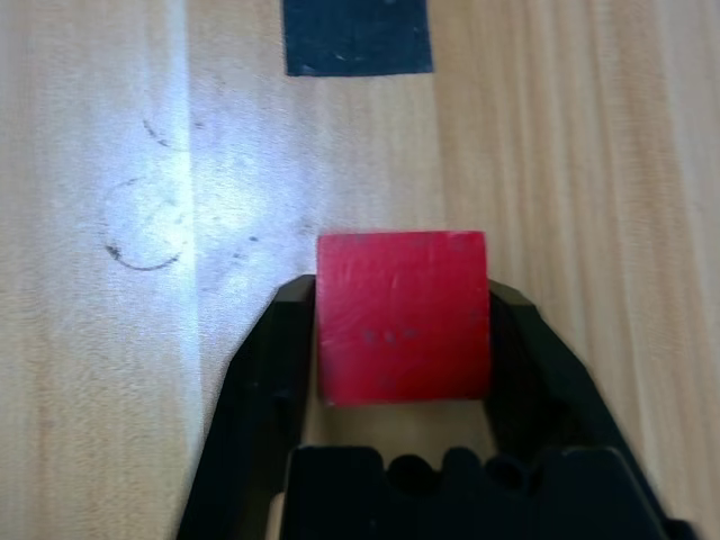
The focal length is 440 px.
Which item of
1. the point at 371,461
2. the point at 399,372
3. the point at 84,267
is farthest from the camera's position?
the point at 84,267

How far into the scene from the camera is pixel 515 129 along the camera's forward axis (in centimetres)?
15.2

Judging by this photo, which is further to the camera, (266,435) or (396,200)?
(396,200)

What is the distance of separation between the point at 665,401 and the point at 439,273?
97 millimetres

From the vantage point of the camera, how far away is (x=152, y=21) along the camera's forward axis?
14.9 centimetres

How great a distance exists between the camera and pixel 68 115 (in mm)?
143

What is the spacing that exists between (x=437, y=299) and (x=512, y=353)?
0.069ft

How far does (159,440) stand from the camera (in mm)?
132

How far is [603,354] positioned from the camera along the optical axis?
0.471 ft

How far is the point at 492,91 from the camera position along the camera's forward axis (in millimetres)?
153

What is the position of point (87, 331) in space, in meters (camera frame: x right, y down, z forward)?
(-0.082, 0.019, 0.135)

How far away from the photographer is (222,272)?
140 mm

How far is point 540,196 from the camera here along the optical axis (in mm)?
149

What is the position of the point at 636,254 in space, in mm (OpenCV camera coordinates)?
(95, -5, 148)

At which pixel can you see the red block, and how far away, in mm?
(401, 315), 106 mm

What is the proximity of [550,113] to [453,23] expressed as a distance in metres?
0.047

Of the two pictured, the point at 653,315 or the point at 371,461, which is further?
the point at 653,315
